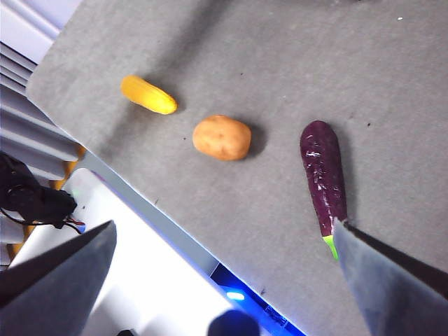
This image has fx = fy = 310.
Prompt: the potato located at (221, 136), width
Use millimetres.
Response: About 59 millimetres.

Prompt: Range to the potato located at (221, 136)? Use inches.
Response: About 16.8 inches.

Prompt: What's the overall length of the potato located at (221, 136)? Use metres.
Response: About 0.083 metres.

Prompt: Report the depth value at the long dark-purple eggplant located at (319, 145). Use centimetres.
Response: About 38.0 centimetres.

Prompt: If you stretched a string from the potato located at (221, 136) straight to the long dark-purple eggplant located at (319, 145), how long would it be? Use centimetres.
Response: About 12.9 centimetres.

